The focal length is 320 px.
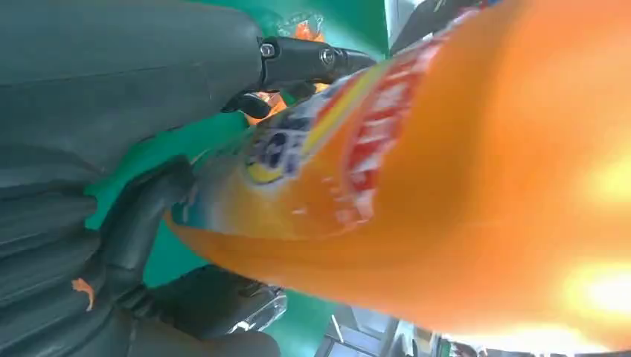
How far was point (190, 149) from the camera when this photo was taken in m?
0.324

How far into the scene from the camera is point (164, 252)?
1.026 feet
